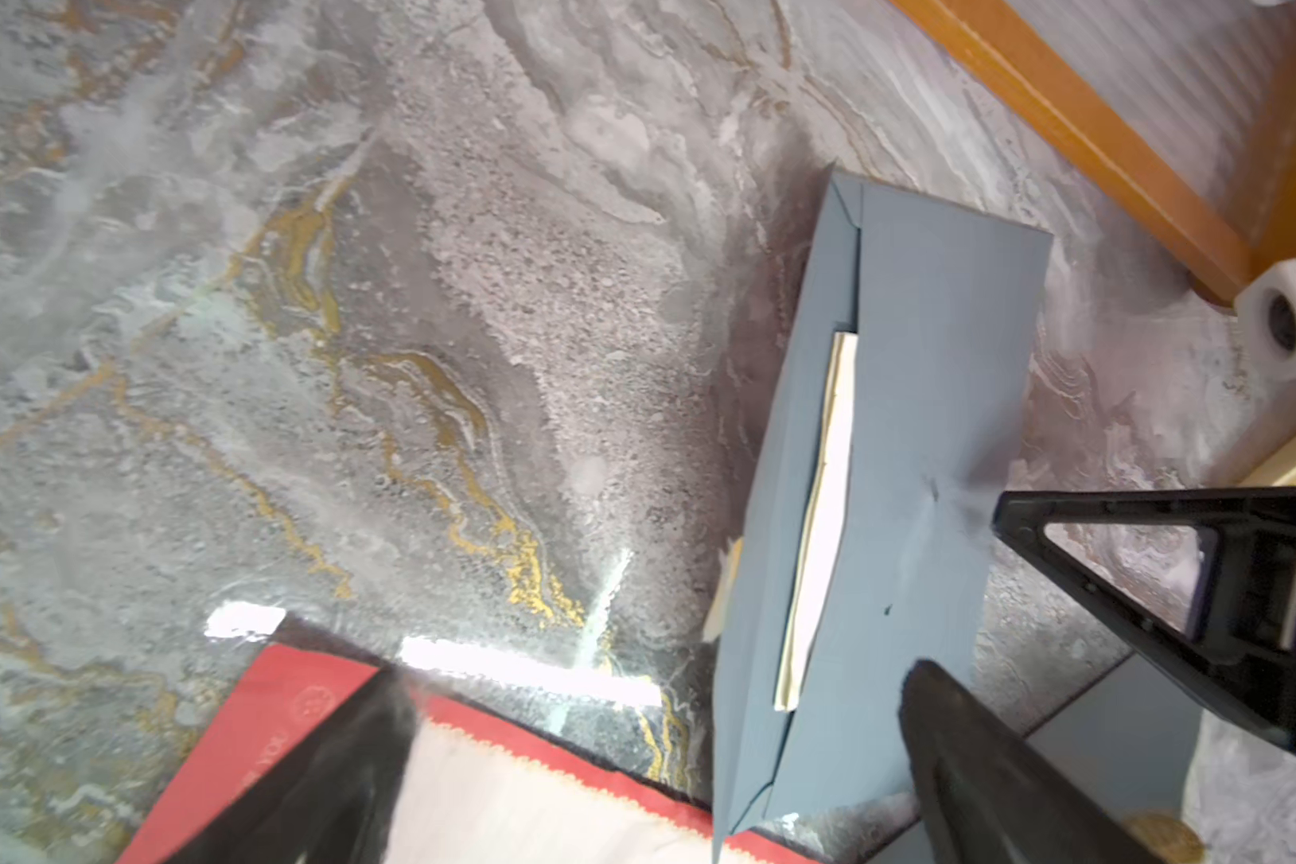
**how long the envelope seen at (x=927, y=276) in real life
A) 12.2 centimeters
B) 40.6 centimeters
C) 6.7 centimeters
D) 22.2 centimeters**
D)

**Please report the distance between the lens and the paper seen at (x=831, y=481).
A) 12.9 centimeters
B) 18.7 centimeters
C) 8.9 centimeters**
B)

